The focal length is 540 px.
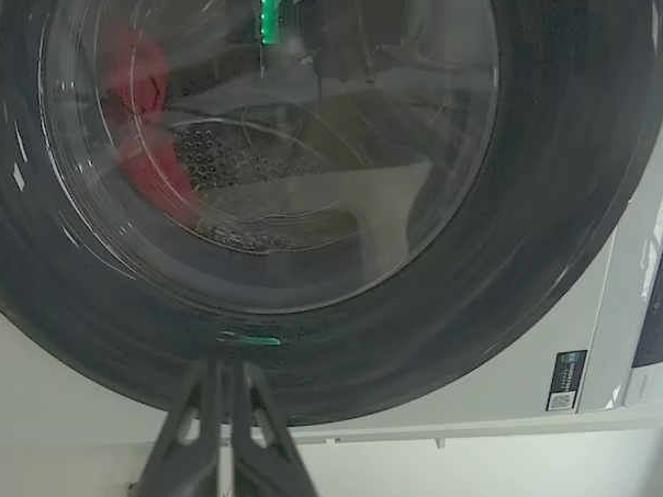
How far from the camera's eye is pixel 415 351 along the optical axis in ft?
1.24

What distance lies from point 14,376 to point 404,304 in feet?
1.12

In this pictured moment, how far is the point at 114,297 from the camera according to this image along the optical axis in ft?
1.21

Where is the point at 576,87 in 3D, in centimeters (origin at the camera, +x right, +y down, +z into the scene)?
(12.9, -8.6, 32.0)

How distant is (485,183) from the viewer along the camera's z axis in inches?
14.34

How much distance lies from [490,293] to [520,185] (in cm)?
6.8

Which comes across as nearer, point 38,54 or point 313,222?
point 38,54

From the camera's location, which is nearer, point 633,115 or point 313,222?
point 633,115

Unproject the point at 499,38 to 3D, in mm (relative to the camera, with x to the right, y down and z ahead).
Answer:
(95, -120, 339)

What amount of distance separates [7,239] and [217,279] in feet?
0.49

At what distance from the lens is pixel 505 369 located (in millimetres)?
434

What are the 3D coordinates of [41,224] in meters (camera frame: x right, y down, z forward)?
(-0.191, -0.017, 0.335)

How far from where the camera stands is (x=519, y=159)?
1.141ft

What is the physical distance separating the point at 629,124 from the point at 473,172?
0.280 feet

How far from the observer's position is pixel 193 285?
39.0cm

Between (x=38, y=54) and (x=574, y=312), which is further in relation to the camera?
(x=574, y=312)

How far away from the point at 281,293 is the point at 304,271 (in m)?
0.02

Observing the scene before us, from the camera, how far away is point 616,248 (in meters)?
0.39

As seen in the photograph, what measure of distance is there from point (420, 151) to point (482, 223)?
61 mm

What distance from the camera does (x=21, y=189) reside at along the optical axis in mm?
322

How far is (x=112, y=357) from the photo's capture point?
37.4 cm
